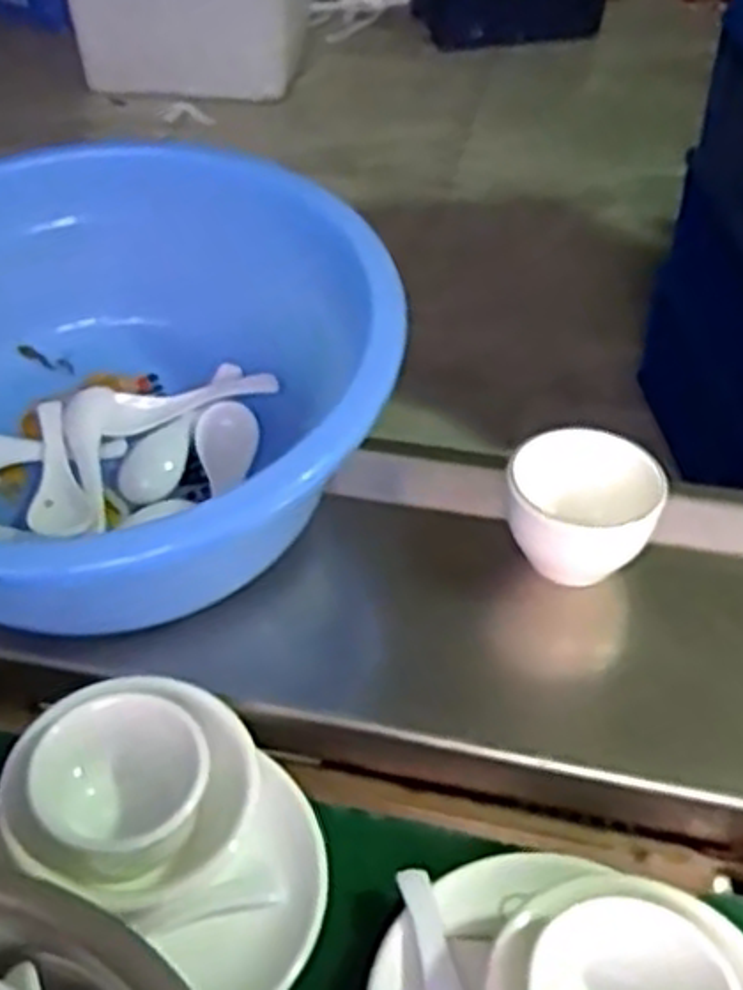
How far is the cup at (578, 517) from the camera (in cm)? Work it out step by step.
Opposite edges: (506, 507), (666, 507)
Actual span ≈ 8.4 cm
Apparent span = 666 − 506 = 160 px
Focal length ≈ 1100 px
Distance = focal length × actual span ÷ apparent span = 1100 × 8.4 ÷ 160 = 57.8 cm
